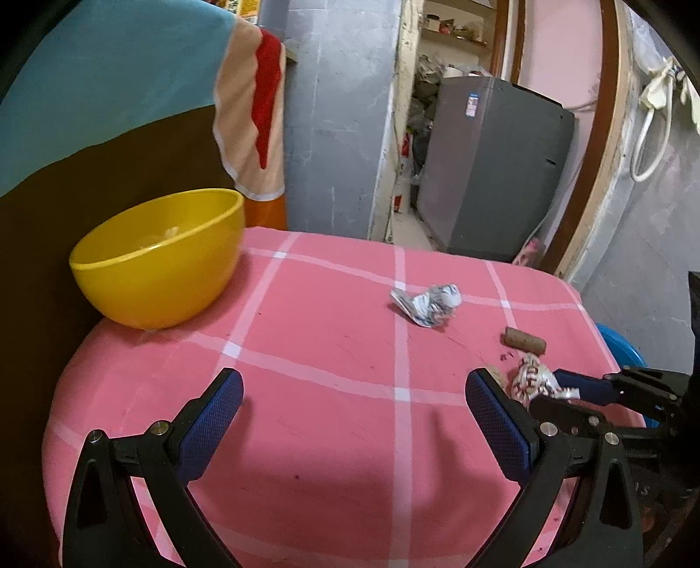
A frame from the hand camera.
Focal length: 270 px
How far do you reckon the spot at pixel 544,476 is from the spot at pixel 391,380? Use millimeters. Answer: About 118 mm.
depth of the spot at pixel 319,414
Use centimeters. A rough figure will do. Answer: I'd estimate 13 cm.
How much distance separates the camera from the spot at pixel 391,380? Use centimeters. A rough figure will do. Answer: Its depth is about 16 cm.
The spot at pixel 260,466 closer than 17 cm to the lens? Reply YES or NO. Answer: YES
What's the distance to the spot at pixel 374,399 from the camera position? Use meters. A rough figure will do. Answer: The spot at pixel 374,399 sits about 0.15 m away.
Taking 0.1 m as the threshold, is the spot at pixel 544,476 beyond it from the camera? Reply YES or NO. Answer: NO
